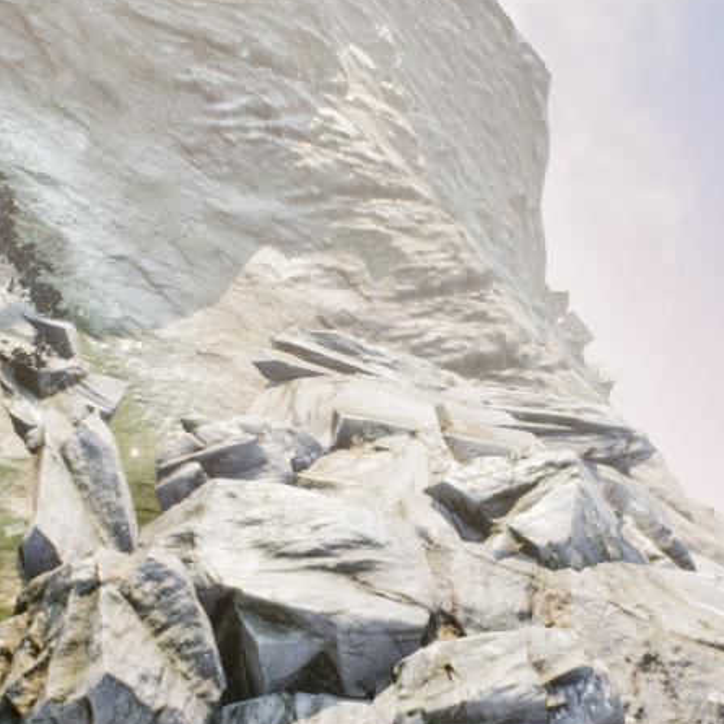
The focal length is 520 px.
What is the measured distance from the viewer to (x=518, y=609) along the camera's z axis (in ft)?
39.1

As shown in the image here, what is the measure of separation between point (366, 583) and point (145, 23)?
33005mm

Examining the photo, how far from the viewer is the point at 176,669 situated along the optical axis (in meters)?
8.36

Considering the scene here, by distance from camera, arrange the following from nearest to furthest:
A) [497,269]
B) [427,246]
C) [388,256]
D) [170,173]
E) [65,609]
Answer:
1. [65,609]
2. [170,173]
3. [388,256]
4. [427,246]
5. [497,269]

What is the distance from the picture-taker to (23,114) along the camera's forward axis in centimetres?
2133

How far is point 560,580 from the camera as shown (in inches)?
510

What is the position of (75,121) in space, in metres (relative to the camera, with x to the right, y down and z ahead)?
(-12.37, -10.43, 23.84)

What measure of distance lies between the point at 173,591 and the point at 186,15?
35.9 meters

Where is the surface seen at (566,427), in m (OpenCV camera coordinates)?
(8.89, 2.84, 21.87)

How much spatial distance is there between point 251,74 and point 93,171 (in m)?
17.3

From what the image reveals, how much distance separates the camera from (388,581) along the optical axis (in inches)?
470

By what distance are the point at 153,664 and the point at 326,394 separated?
14.1 m

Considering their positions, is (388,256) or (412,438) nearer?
(412,438)

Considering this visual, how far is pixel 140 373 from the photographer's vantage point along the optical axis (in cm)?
1713

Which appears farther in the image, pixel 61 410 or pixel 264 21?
pixel 264 21

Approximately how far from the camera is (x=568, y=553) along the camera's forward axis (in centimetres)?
1357

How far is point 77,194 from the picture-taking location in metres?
21.1

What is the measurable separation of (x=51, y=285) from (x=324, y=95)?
3276 centimetres

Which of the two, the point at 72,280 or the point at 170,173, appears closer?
the point at 72,280

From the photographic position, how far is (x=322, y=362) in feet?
80.5

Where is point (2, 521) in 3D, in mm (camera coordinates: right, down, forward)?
(-6557, 2954, 9825)

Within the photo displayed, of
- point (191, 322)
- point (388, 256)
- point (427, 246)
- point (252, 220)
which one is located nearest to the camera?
point (191, 322)

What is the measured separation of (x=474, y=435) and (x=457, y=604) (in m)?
9.18
